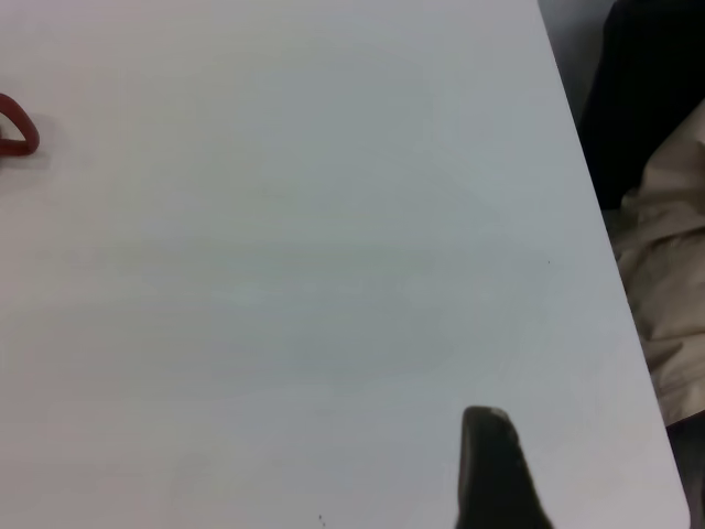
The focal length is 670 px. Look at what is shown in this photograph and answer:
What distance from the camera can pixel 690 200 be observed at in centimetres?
84.1

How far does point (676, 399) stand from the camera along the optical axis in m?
0.78

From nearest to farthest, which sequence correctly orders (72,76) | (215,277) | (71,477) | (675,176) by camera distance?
(71,477) → (215,277) → (72,76) → (675,176)

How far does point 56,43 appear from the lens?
0.60 metres

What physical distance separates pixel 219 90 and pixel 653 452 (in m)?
0.44

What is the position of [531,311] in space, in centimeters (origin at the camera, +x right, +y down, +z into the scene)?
(13.8, 3.1, 50.1)

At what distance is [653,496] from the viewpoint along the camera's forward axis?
0.44 m

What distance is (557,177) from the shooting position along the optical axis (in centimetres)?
56.8

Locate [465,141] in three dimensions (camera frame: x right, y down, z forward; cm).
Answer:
(10.3, -11.1, 58.0)

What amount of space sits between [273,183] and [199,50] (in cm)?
16.2

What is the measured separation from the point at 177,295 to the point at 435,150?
0.25 metres

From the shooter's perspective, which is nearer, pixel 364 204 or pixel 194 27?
pixel 364 204

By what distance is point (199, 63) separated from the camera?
60.0cm

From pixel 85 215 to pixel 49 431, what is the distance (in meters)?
0.17

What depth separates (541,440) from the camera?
45.2 cm

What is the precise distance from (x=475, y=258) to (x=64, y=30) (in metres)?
0.42

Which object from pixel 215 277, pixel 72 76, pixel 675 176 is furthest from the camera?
pixel 675 176

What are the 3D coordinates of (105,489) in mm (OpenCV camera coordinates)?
(-147, 134, 412)

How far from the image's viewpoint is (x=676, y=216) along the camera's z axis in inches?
33.44

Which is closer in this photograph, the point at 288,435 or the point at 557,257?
the point at 288,435

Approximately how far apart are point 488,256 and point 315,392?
0.18 metres

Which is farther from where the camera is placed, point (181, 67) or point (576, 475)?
point (181, 67)

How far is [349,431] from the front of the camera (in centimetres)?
44.3
